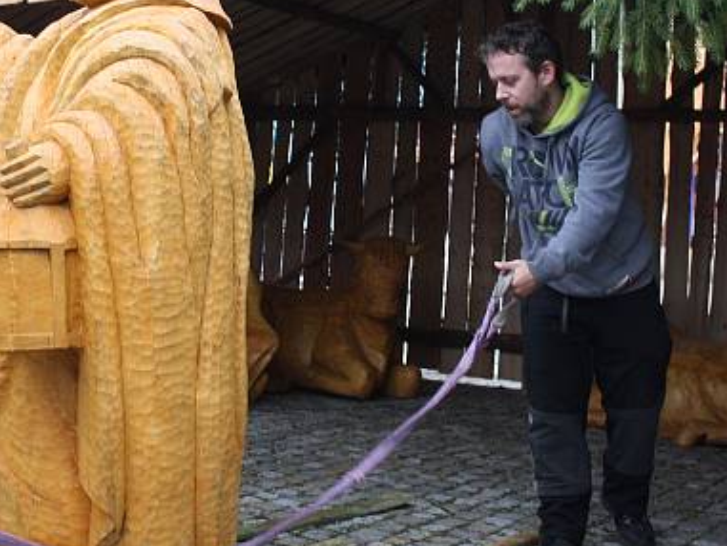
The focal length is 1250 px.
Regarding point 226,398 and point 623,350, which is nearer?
point 226,398

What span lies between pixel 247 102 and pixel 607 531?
16.5ft

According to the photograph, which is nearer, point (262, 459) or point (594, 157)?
point (594, 157)

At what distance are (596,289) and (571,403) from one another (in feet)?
1.40

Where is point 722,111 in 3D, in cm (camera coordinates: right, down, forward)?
(219, -99, 780)

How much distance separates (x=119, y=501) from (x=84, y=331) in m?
0.41

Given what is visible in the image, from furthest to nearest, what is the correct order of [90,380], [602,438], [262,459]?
[602,438] → [262,459] → [90,380]

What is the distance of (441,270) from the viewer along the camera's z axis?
28.8ft

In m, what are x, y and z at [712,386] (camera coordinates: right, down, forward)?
(1.89, 0.61, 7.03)

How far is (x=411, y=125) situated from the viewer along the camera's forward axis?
8.77 m

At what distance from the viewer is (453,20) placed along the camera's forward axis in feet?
28.2

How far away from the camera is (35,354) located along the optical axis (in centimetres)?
308

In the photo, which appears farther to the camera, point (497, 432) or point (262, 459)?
point (497, 432)

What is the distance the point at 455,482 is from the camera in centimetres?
575

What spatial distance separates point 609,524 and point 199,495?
2.45m

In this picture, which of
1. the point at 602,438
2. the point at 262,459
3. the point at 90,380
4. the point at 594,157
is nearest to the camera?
the point at 90,380

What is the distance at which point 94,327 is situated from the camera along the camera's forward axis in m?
2.95

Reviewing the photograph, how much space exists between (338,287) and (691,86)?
2569mm

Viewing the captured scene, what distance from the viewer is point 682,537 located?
16.4 ft

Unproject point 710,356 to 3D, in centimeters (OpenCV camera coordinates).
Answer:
(193, 45, 719)

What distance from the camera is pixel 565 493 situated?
4454 millimetres

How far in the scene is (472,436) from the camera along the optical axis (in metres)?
6.89

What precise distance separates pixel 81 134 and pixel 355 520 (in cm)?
241
